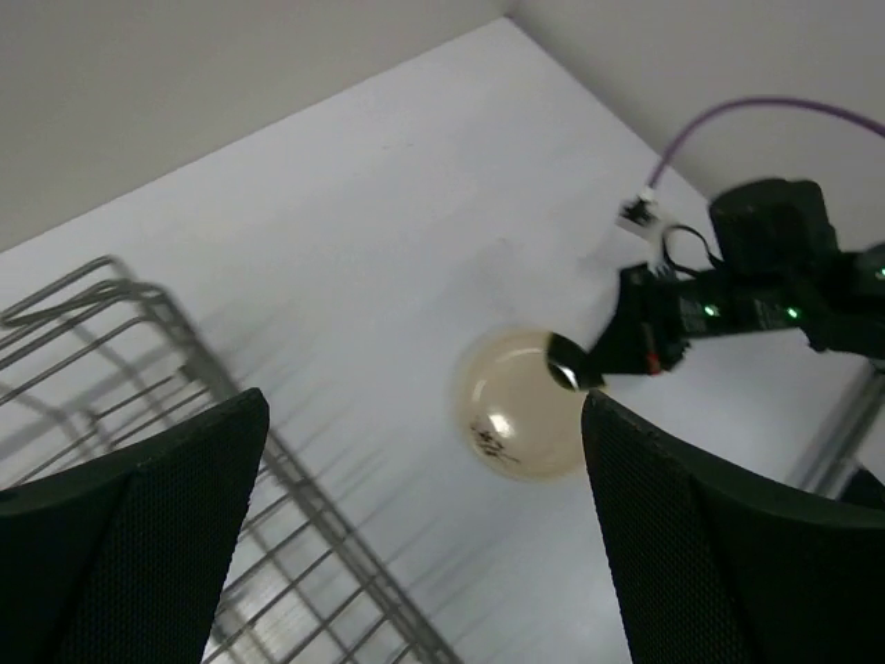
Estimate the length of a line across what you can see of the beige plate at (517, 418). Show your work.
Physical size ≈ 15.9 cm
Opposite edges: (520, 331), (520, 477)
Size in the image = 477 - 331 = 146 px
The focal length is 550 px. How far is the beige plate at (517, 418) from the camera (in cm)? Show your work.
Depth = focal length * physical size / size in the image = 550 * 15.9 / 146 = 59.9 cm
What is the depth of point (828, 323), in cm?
37.2
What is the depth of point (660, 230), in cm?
48.4
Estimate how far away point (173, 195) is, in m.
0.577
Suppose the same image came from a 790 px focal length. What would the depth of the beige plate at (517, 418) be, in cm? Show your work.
Depth = focal length * physical size / size in the image = 790 * 15.9 / 146 = 86.0 cm
